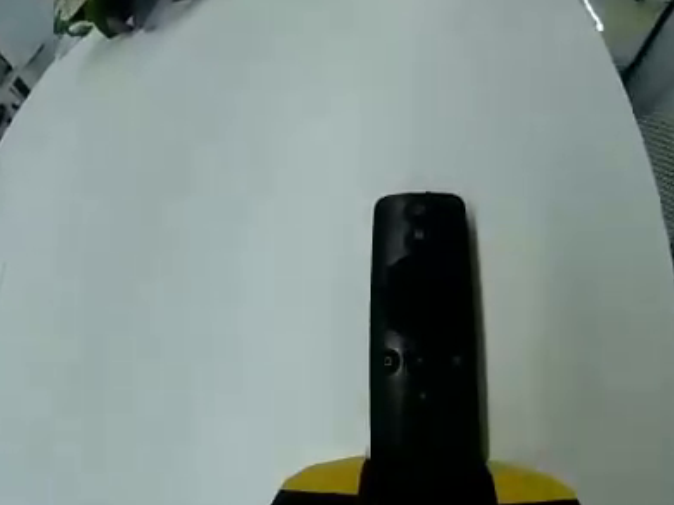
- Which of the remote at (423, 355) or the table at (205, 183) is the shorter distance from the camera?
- Of the remote at (423, 355) and the table at (205, 183), the shallower in depth is the remote.
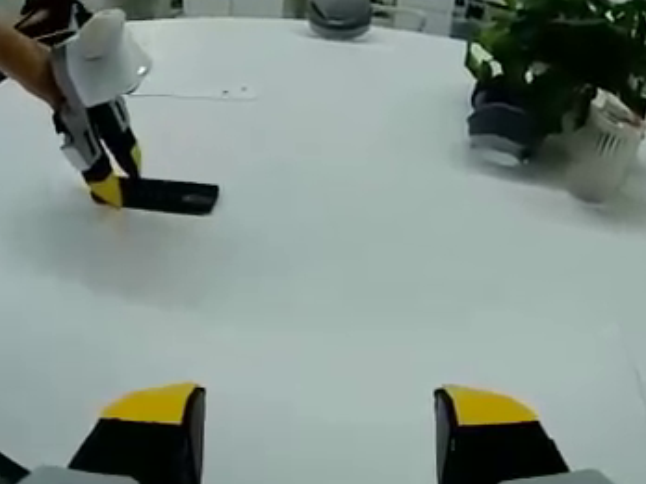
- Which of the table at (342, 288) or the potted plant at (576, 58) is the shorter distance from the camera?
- Of the table at (342, 288) and the potted plant at (576, 58), the shallower in depth is the table.
